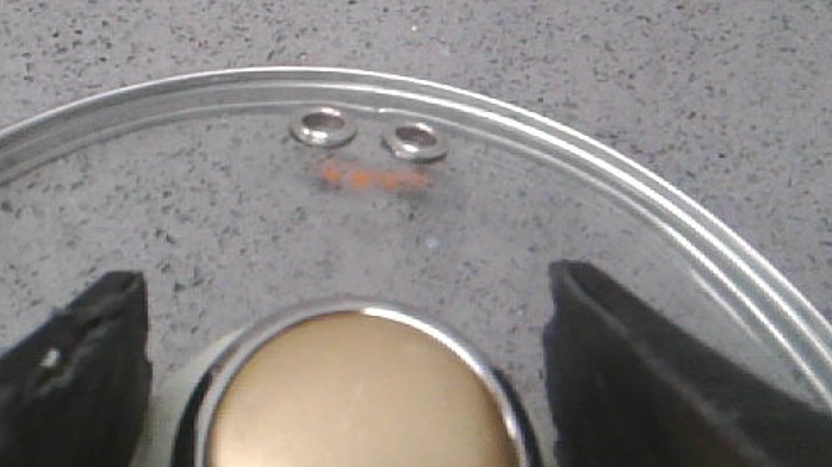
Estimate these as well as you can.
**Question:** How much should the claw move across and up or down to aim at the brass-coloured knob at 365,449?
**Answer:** 0.3 cm to the right, 0.5 cm down

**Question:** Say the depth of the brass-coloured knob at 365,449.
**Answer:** 10.9 cm

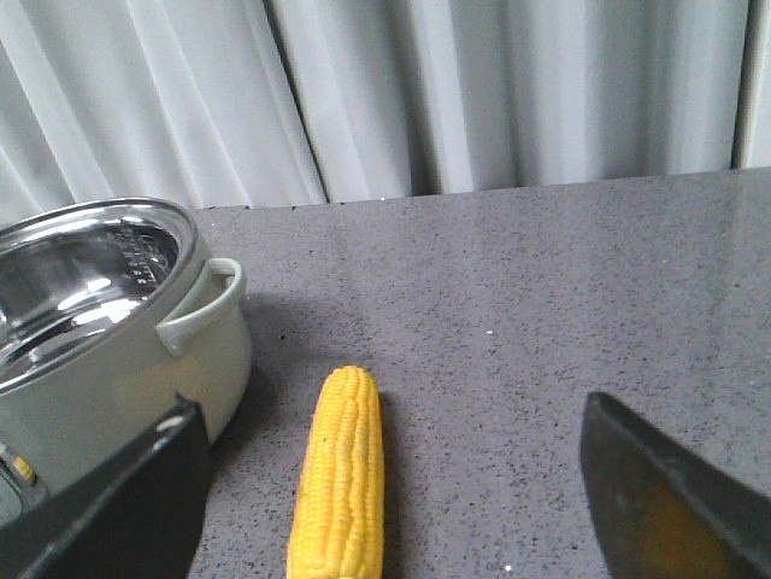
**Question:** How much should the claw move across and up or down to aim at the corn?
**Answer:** 2.5 cm to the left, 14.4 cm down

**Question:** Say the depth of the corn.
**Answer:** 32.1 cm

